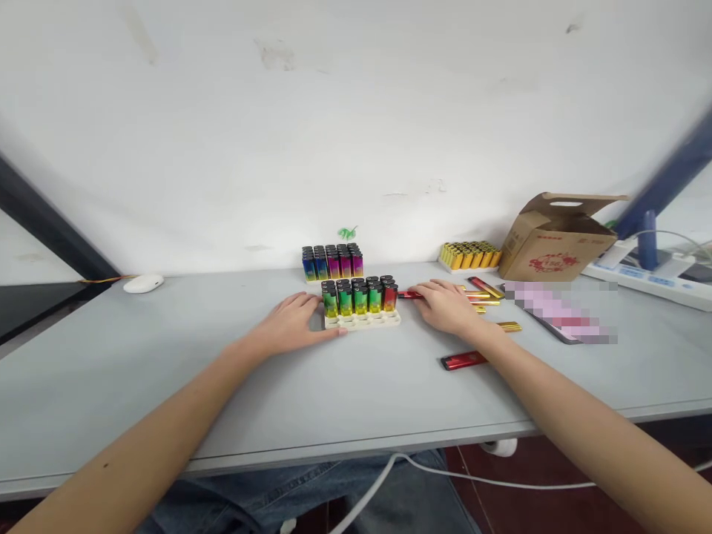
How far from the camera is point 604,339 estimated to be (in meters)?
0.33

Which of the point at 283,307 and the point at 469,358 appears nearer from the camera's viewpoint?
the point at 469,358

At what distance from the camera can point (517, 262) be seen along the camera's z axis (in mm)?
447

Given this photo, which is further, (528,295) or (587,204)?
(528,295)

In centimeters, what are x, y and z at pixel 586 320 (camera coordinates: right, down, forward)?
(34.5, 10.6, 33.7)

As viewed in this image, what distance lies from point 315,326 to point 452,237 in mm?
383

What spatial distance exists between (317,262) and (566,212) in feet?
1.58

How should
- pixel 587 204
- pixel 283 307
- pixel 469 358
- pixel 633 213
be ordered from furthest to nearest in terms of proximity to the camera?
pixel 633 213
pixel 587 204
pixel 283 307
pixel 469 358

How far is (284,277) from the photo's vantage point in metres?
0.50

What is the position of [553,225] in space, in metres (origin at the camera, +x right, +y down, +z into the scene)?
(0.393, -0.108, 0.452)

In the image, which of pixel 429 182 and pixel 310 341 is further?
pixel 429 182

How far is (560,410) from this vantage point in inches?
8.34

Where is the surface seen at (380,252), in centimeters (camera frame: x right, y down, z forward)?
(5.7, -4.5, 53.6)

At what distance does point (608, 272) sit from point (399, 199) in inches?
18.39

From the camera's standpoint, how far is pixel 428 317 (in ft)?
1.15

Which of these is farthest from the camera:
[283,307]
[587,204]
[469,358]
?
[587,204]

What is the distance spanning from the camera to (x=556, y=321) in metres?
0.35

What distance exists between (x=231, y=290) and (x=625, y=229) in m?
0.88

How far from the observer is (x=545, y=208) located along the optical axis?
419 millimetres

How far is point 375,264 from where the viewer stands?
559mm

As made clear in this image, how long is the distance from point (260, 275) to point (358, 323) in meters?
0.27

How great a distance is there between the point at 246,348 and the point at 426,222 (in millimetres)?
431

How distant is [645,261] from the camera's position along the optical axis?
1.575ft
